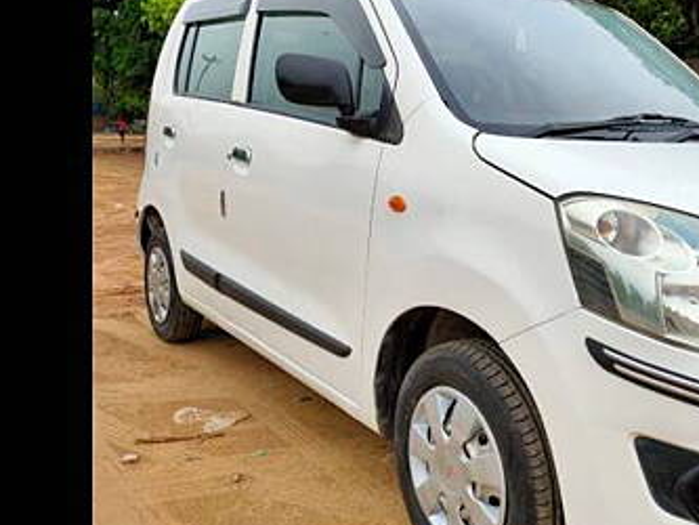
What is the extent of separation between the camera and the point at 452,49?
8.06ft

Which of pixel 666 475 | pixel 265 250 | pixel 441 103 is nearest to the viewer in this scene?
pixel 666 475

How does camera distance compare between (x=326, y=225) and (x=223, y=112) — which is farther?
(x=223, y=112)

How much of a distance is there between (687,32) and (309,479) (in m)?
12.7

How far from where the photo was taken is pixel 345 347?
2573mm

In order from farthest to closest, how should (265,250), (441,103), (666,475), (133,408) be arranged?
(133,408), (265,250), (441,103), (666,475)

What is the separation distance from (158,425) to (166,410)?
0.48ft

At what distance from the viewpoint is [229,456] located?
314 centimetres

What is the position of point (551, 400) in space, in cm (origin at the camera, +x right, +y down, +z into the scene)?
(45, 31, 181)

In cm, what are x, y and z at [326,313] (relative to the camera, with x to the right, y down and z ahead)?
(-7, 16, 267)

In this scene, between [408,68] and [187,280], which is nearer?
[408,68]

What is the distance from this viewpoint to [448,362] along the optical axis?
2115mm

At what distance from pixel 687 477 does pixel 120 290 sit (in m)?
4.74

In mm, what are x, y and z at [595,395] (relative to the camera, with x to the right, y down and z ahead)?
(523, 287, 1706)

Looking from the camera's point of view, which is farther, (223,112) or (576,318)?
(223,112)

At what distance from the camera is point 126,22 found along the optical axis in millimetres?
20412

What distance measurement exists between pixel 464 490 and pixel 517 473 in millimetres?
245

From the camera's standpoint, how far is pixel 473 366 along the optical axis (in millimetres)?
2028

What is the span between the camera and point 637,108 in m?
2.40

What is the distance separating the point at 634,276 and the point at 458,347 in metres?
0.58

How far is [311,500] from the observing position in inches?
109

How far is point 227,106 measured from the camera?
3413mm

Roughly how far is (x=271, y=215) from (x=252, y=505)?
97 centimetres
